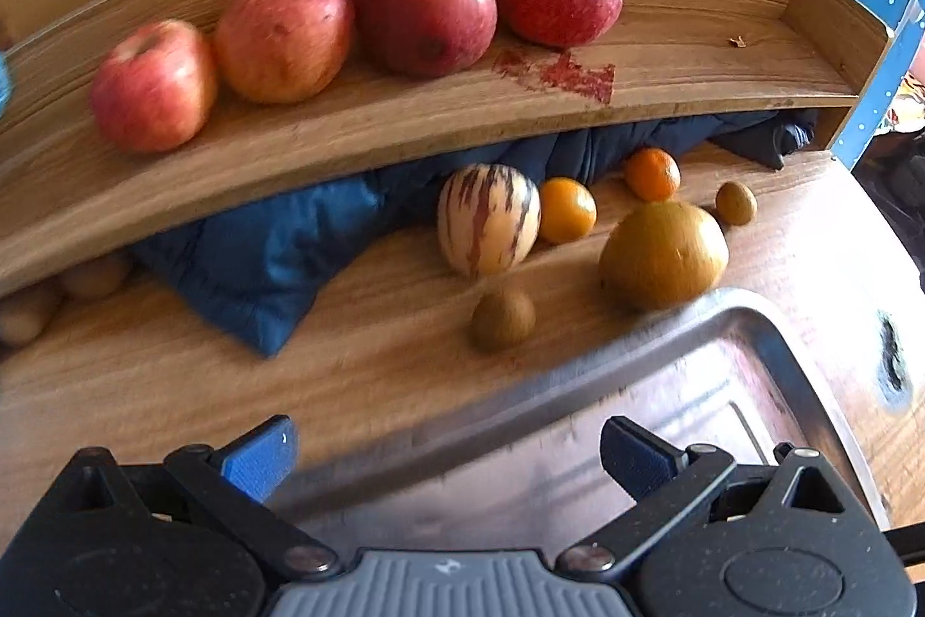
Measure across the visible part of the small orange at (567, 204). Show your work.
Physical size ≈ 3.3 cm
Opposite edges: (567, 178), (567, 241)
Apparent size = 241 − 178 = 63 px
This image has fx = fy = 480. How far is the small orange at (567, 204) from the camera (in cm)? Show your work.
Depth = focal length × physical size / apparent size = 480 × 3.3 / 63 = 25.1 cm
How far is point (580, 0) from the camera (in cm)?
19.5
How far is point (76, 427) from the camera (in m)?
0.190
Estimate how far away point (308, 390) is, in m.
0.209
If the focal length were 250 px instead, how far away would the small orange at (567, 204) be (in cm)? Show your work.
Depth = focal length × physical size / apparent size = 250 × 3.3 / 63 = 13.1 cm
